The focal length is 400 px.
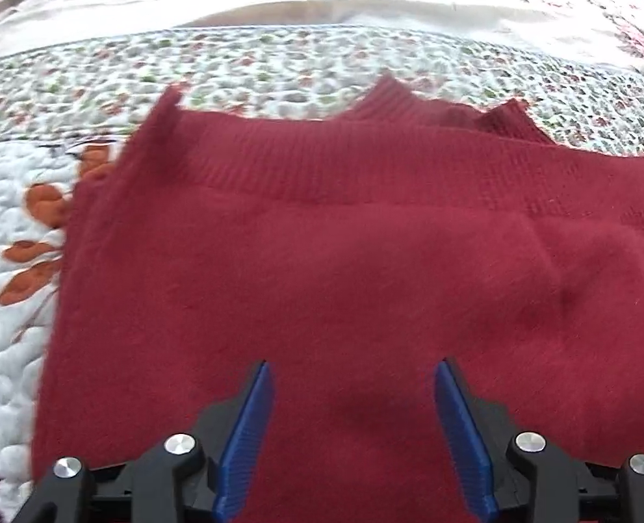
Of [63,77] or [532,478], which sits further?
[63,77]

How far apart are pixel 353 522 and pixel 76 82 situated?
15.08 inches

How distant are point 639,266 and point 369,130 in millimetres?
203

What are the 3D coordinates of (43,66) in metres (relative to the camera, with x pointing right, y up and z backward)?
(-0.283, 0.193, -0.293)

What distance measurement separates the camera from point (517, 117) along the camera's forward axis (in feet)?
0.87

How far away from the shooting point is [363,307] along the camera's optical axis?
18.1 centimetres

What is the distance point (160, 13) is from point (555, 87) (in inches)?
16.88

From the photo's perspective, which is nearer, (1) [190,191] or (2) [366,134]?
(1) [190,191]

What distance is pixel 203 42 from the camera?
0.32m

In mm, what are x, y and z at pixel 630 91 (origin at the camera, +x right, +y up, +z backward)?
(357, 203, -334)

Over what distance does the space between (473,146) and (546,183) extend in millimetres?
58

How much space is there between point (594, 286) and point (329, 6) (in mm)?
357

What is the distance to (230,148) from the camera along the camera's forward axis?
0.23 metres

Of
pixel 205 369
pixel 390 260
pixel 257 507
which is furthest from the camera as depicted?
pixel 390 260

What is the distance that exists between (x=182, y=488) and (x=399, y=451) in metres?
0.11

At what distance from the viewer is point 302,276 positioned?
188 millimetres

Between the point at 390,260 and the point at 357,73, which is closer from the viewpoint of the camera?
the point at 390,260

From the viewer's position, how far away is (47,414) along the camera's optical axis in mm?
124

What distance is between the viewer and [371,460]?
14.8 cm

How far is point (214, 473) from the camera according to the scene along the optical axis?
71 mm

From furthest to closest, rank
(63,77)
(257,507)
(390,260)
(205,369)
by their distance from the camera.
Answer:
(63,77) → (390,260) → (205,369) → (257,507)

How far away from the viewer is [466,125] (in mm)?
260

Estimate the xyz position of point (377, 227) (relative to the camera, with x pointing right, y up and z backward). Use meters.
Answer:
(0.029, 0.018, -0.207)
